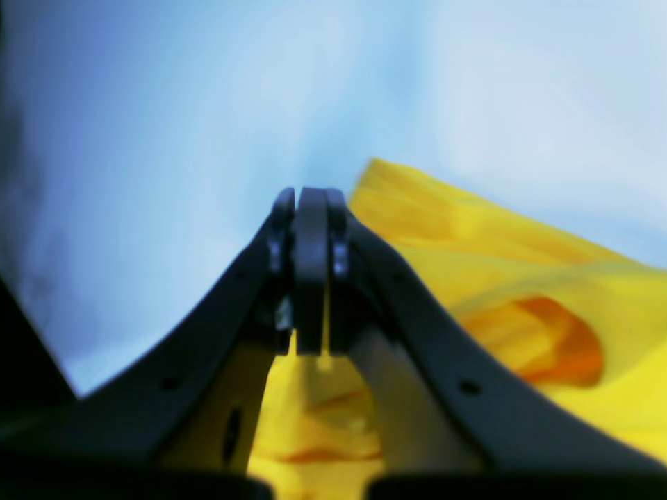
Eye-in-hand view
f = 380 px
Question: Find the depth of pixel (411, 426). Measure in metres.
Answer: Somewhere near 0.068 metres.

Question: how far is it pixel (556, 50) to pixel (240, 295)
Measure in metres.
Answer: Approximately 0.236 metres.

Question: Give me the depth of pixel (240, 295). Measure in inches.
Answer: 3.0 inches or so.

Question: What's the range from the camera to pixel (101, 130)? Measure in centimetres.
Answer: Roughly 36.4 centimetres from the viewpoint.

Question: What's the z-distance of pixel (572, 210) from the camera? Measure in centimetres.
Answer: Around 20.0 centimetres.

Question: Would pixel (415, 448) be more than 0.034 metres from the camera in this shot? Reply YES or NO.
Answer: YES

